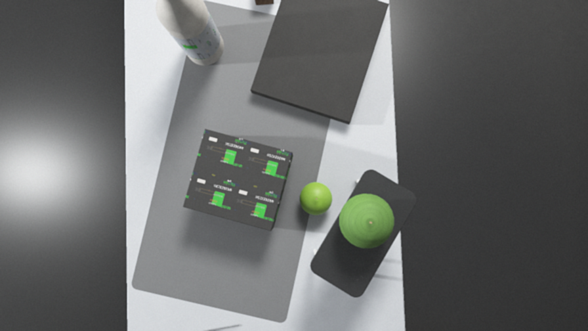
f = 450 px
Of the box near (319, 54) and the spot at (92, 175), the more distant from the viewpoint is the spot at (92, 175).
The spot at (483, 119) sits one hundred sixty-five centimetres from the camera.
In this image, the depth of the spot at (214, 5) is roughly ninety centimetres.
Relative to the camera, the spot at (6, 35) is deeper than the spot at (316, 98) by eighty-four centimetres.
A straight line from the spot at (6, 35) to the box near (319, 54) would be one hundred forty-four centimetres long.
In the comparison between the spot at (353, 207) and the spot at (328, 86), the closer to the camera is the spot at (353, 207).
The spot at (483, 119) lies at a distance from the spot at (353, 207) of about one hundred eighteen centimetres.
